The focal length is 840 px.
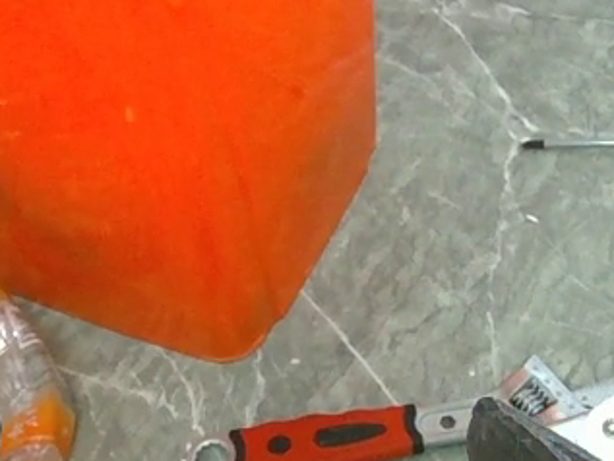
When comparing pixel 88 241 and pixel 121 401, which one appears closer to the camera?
pixel 88 241

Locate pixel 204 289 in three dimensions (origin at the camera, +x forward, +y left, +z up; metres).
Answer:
(0.468, 0.058, -0.034)

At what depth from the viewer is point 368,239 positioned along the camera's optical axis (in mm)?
580

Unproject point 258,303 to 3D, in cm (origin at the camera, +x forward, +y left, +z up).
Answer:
(50.4, 3.0, -4.4)

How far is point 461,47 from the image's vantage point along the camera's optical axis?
70.3 centimetres

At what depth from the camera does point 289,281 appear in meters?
0.532

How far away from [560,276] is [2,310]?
351 mm

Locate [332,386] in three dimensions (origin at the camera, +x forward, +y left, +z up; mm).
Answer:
(505, -15, -95)

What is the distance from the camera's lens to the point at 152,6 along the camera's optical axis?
32.8cm

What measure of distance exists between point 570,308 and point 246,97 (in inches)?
9.70

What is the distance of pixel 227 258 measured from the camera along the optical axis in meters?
0.453

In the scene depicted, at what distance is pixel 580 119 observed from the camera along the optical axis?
629mm

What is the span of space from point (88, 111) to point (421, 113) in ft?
1.128

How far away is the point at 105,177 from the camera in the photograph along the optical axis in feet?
1.346

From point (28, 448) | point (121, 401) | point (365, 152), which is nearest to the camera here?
point (28, 448)

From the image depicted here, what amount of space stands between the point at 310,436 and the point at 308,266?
0.432 feet

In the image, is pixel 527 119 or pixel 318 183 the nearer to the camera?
pixel 318 183

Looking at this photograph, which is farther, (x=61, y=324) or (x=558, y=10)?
(x=558, y=10)

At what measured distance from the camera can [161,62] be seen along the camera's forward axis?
0.346 metres

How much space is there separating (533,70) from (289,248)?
27.6 centimetres

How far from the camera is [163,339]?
53.4 cm

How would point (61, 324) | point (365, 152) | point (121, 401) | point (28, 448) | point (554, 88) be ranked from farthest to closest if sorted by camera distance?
1. point (554, 88)
2. point (365, 152)
3. point (61, 324)
4. point (121, 401)
5. point (28, 448)

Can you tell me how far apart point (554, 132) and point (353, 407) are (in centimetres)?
26.5
